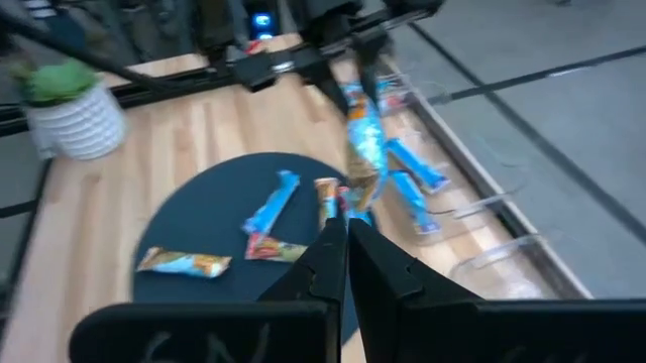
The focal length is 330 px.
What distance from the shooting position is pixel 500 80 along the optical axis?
2.123 meters

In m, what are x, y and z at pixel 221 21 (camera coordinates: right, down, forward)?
(-0.203, -0.321, 0.669)

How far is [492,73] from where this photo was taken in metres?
2.176

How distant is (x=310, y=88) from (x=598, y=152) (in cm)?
175.1

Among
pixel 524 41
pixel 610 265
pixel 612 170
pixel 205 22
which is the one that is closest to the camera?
pixel 205 22

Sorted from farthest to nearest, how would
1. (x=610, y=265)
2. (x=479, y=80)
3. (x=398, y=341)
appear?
(x=479, y=80), (x=610, y=265), (x=398, y=341)

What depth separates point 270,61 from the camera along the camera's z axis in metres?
0.274

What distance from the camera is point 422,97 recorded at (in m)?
0.690

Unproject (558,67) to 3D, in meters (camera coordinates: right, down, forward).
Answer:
(1.600, -0.748, 2.185)

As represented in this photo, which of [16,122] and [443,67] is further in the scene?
[443,67]

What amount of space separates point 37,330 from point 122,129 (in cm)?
38.1

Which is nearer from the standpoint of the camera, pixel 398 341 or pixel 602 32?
pixel 398 341

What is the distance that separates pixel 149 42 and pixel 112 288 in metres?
2.510

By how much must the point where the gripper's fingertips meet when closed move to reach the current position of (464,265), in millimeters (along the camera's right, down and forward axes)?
(197, 107, 361)

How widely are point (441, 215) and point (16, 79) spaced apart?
2.421ft

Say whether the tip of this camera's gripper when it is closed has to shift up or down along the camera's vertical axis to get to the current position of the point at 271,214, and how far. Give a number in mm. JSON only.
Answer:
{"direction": "down", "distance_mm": 38}

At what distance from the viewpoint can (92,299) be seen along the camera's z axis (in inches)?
18.24

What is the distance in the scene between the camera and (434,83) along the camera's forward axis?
213.1 centimetres

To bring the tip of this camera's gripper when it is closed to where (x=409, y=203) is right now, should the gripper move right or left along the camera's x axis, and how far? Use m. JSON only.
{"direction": "right", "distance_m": 0.128}

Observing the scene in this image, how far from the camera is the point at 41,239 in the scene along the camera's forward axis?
53.1cm

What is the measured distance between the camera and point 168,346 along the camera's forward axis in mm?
34

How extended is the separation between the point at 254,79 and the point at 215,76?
55.9cm

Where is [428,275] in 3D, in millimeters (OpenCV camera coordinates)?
(22, 20, 68)

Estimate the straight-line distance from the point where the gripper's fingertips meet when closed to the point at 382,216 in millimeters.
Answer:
432

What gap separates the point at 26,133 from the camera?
0.714 metres

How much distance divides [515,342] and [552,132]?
7.199 feet

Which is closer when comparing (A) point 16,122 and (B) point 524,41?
(A) point 16,122
